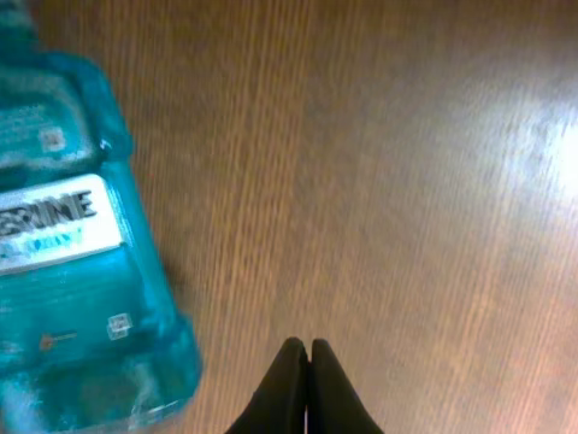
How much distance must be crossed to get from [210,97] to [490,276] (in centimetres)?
13.6

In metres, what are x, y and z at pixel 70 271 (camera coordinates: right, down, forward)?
(-0.070, 0.018, 0.127)

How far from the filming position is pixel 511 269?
0.16 meters

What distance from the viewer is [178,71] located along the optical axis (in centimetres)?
14.8

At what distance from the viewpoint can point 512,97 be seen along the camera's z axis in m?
0.14

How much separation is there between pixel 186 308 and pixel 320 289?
58mm

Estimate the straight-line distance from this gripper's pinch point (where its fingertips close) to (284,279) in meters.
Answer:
0.07

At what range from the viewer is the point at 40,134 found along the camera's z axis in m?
0.12

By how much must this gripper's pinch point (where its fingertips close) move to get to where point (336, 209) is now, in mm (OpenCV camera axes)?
(16, -38, 62)

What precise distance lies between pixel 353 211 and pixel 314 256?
24mm

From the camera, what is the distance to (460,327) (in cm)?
16.6

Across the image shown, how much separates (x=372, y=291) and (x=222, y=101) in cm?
9.8

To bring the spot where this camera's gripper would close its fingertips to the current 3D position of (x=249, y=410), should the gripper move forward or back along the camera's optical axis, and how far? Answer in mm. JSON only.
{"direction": "back", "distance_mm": 34}

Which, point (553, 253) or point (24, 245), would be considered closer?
point (24, 245)

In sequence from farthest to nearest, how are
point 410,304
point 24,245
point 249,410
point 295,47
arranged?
1. point 410,304
2. point 295,47
3. point 24,245
4. point 249,410

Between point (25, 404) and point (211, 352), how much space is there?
0.07 meters

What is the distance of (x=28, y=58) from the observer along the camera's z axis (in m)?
0.12

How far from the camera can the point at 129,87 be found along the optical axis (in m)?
0.15

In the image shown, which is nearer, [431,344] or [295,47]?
[295,47]

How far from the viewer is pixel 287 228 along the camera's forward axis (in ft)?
0.52

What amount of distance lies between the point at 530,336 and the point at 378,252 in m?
0.08

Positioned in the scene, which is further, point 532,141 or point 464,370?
point 464,370

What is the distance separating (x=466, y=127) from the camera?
14.8 cm

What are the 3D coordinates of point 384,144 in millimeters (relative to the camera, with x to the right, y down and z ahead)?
(38, -28, 151)

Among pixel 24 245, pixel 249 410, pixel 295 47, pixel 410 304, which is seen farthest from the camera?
pixel 410 304

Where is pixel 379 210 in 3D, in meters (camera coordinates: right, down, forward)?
(0.037, -0.003, 0.157)

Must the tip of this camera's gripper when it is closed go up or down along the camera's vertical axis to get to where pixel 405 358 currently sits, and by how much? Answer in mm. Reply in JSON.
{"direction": "down", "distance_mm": 28}
